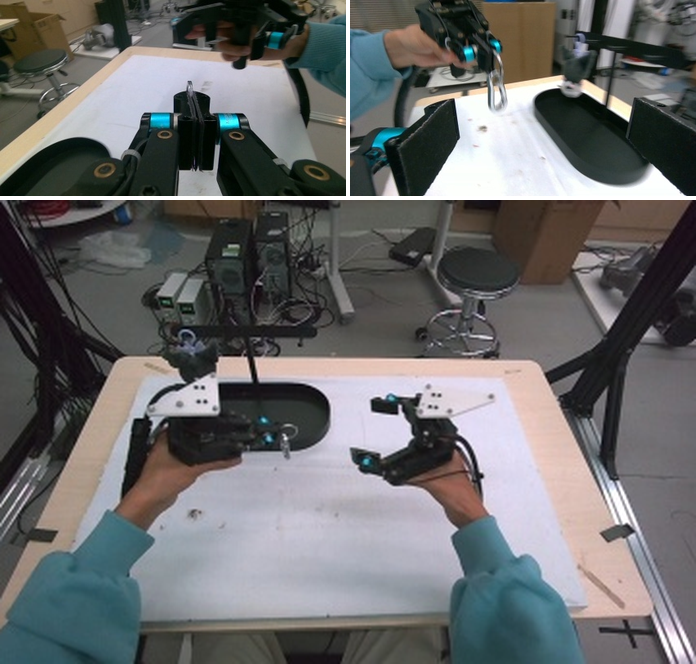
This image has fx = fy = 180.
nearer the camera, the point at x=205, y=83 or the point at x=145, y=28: point at x=205, y=83
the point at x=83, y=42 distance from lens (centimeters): 231
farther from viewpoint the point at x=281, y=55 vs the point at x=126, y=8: point at x=126, y=8
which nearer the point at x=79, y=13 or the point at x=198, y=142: point at x=198, y=142
